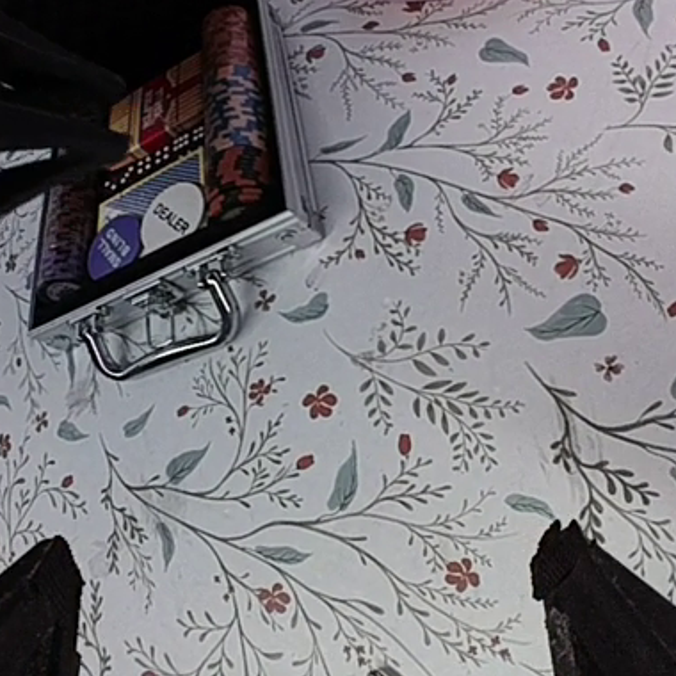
[request] From the camera's view, if the gripper moved a little rightward, would the space between it and the chrome handle near 177,351 get larger or smaller?
[reply] Larger.
[request] If I draw an arrow from the gripper to the chrome handle near 177,351, does it point left or right?
[reply] Left.
